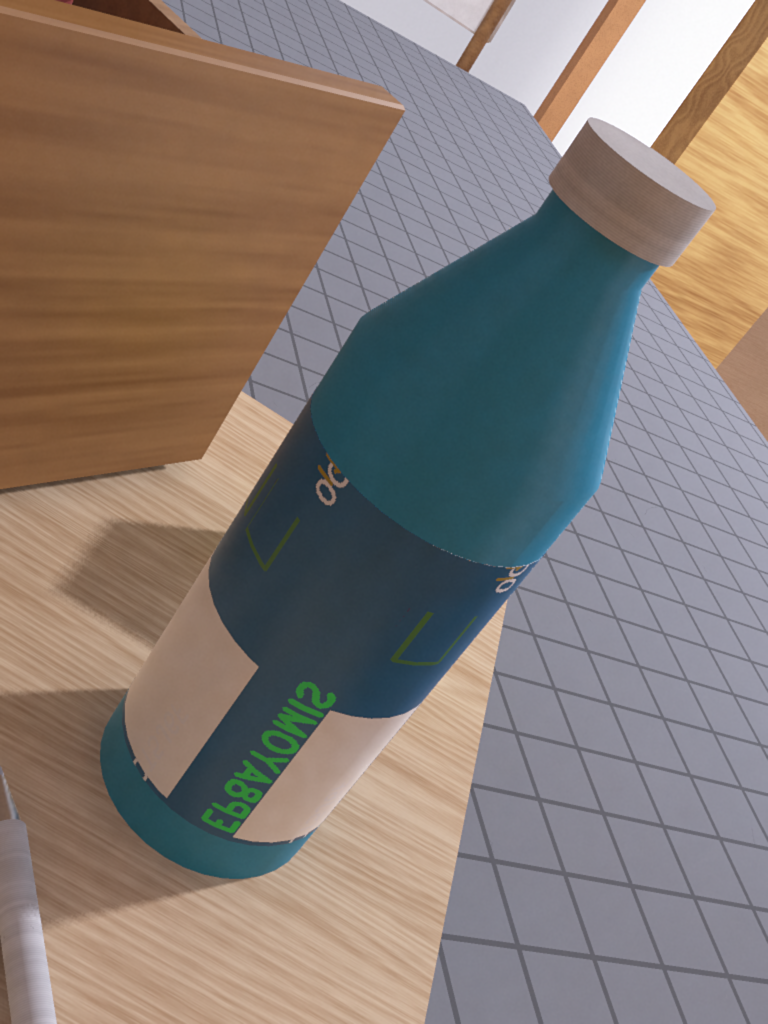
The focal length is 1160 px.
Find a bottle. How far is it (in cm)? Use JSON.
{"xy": [396, 518], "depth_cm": 23.3}
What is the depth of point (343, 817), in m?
0.334
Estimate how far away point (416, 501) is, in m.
0.230
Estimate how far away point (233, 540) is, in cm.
26.6
